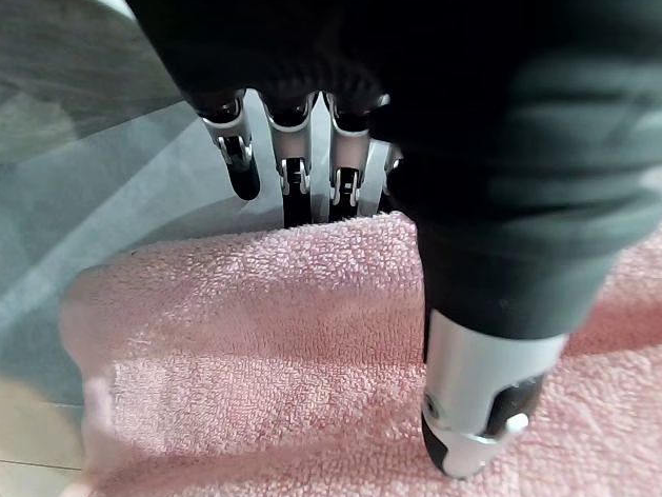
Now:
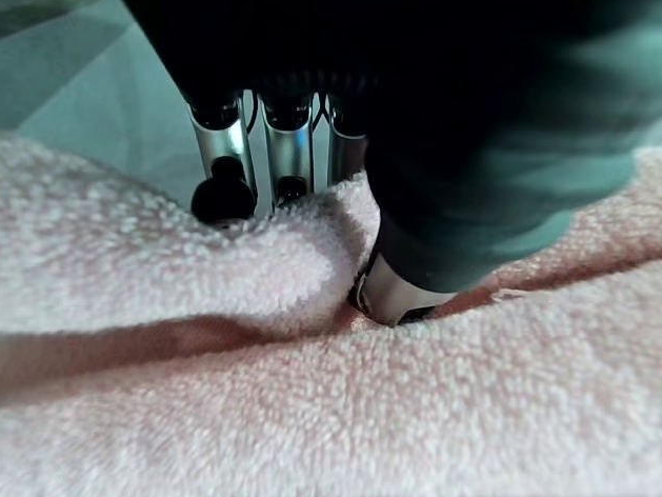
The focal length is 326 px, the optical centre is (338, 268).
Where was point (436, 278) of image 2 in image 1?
on the gripper
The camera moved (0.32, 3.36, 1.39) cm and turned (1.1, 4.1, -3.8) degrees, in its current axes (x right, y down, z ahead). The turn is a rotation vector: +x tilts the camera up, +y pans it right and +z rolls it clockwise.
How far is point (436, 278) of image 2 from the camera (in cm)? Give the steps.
Same point in image 1: it moves with the camera, so can't triangulate
Estimated depth: about 8.4 cm
